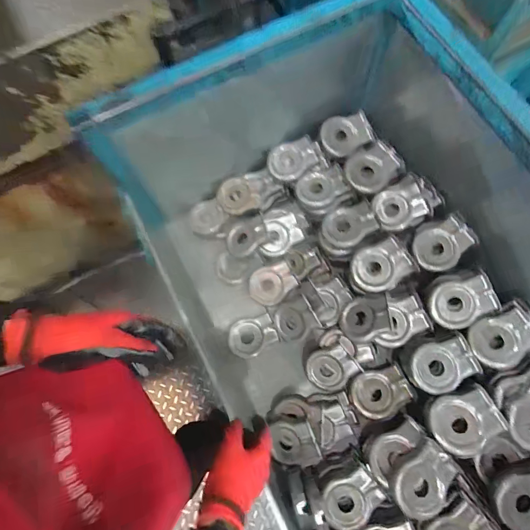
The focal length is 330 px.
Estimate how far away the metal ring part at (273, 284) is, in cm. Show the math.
Opposite edges: (251, 297), (290, 271)
Real size ≈ 11.6 cm
Size in the image = √((290 − 251)² + (297 − 271)²) = 47 px
Distance from the camera = focal length × real size ÷ size in the image = 330 × 11.6 ÷ 47 = 81.4 cm
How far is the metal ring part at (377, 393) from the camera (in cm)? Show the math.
Opposite edges: (355, 408), (405, 376)
Real size ≈ 12.8 cm
Size in the image = √((405 − 355)² + (408 − 376)²) = 59 px
Distance from the camera = focal length × real size ÷ size in the image = 330 × 12.8 ÷ 59 = 71.6 cm
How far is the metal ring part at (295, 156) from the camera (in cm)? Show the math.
Opposite edges: (269, 172), (318, 144)
Real size ≈ 13.9 cm
Size in the image = √((318 − 269)² + (172 − 144)²) = 56 px
Distance from the camera = focal length × real size ÷ size in the image = 330 × 13.9 ÷ 56 = 81.9 cm
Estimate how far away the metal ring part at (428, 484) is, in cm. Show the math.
Opposite edges: (396, 503), (453, 460)
Real size ≈ 12.9 cm
Size in the image = √((453 − 396)² + (503 − 460)²) = 71 px
Distance from the camera = focal length × real size ÷ size in the image = 330 × 12.9 ÷ 71 = 60.0 cm
